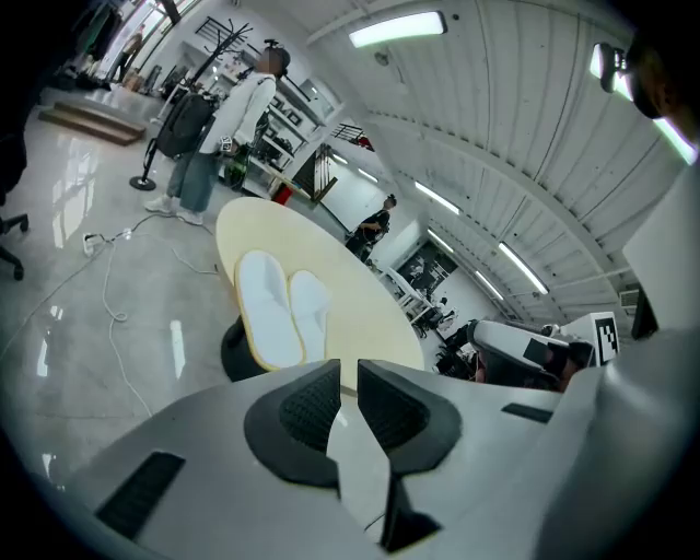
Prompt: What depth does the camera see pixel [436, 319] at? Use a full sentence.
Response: From the viewpoint of this photo, pixel [436, 319] is 398 cm away.

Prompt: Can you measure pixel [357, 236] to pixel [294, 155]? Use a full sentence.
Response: Pixel [357, 236] and pixel [294, 155] sit about 203 cm from each other.

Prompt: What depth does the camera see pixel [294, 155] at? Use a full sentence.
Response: The camera's distance to pixel [294, 155] comes out to 268 cm.

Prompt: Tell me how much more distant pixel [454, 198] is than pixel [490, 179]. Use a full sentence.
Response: The camera's distance to pixel [454, 198] is greater than its distance to pixel [490, 179] by 135 cm.

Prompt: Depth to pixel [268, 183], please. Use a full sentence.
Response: In this image, the depth of pixel [268, 183] is roughly 314 cm.

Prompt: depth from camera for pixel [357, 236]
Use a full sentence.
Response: Pixel [357, 236] sits 288 cm from the camera.

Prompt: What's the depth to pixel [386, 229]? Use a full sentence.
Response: Pixel [386, 229] has a depth from the camera of 280 cm.

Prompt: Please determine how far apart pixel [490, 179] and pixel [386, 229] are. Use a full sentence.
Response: The distance separating pixel [490, 179] and pixel [386, 229] is roughly 190 cm.

